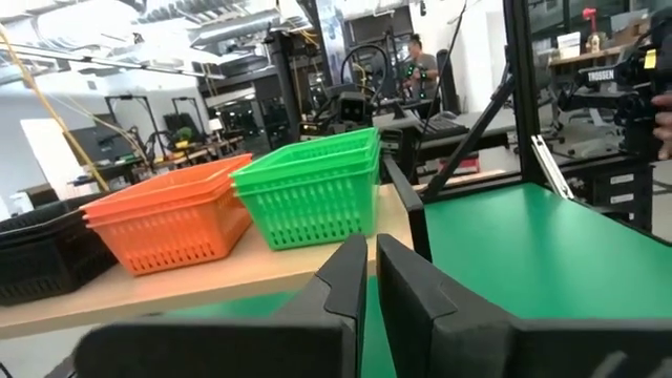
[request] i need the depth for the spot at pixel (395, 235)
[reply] 261 millimeters
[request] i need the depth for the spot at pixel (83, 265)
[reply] 301 millimeters
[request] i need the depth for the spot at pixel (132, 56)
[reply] 4503 millimeters
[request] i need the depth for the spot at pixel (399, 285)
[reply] 76 millimeters
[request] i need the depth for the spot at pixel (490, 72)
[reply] 3982 millimeters
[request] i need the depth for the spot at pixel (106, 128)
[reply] 4264 millimeters
